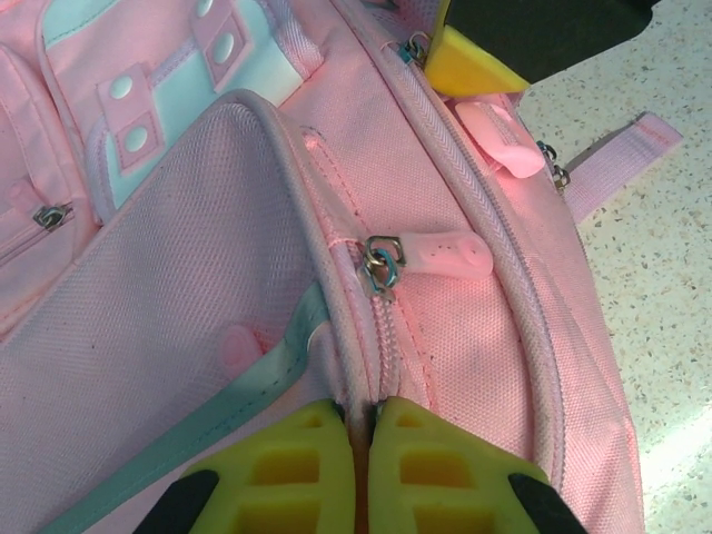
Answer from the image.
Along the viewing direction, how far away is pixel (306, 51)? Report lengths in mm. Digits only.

163

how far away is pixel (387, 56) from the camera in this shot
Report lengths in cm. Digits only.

15.9

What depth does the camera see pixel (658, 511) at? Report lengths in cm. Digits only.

22.2

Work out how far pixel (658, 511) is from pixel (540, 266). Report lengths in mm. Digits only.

187

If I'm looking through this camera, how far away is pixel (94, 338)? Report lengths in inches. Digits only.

6.1

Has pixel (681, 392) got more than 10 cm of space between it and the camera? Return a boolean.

true

